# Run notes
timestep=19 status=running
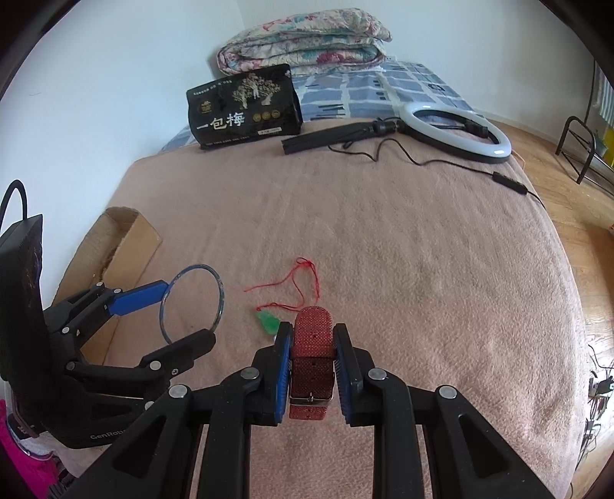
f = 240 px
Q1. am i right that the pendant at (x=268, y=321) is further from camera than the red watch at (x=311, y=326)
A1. yes

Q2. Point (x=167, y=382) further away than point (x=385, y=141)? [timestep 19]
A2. no

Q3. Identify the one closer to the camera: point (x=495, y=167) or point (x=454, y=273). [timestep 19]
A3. point (x=454, y=273)

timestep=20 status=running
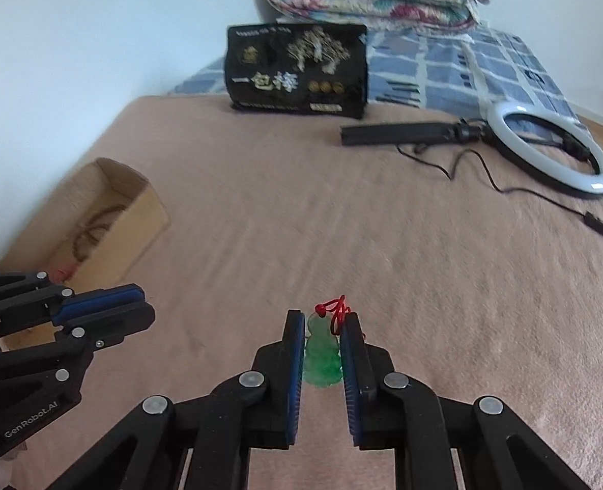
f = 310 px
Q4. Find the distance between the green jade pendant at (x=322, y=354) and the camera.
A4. 117 millimetres

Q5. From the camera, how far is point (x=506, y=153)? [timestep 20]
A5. 370 millimetres

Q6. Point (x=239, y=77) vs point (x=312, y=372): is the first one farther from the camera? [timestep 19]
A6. yes

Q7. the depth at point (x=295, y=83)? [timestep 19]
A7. 716 millimetres

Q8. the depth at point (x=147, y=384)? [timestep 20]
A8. 244 millimetres

